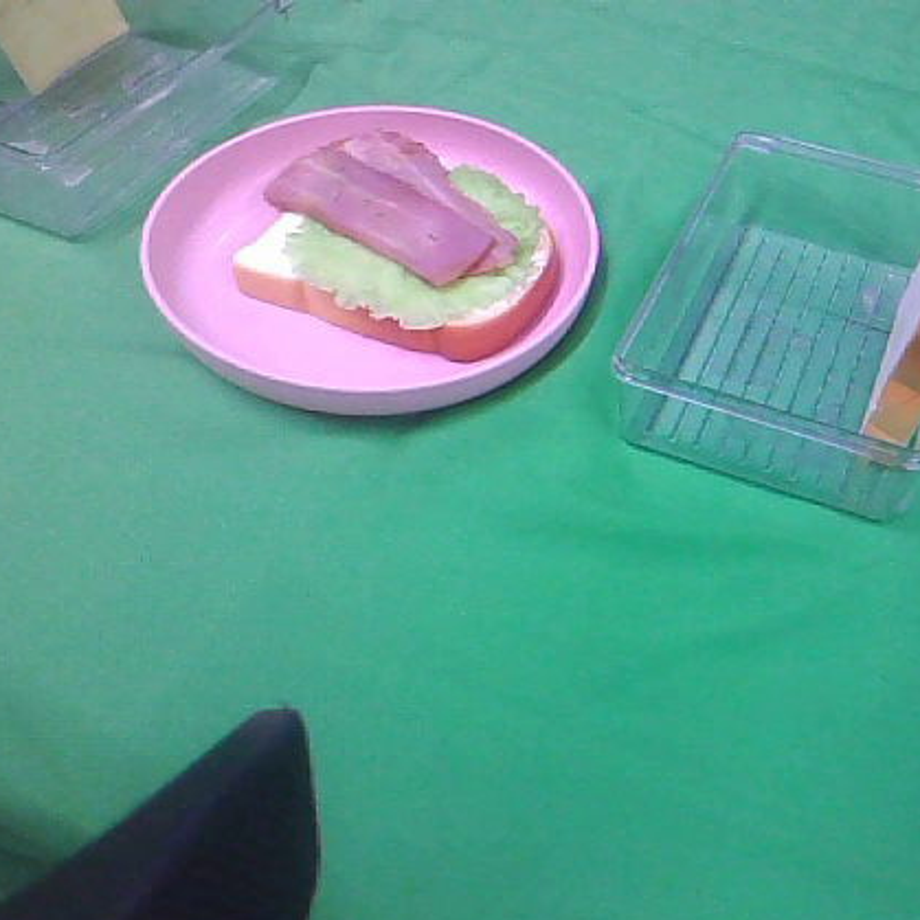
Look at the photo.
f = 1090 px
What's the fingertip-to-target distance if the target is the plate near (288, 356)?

Around 40.5 centimeters.

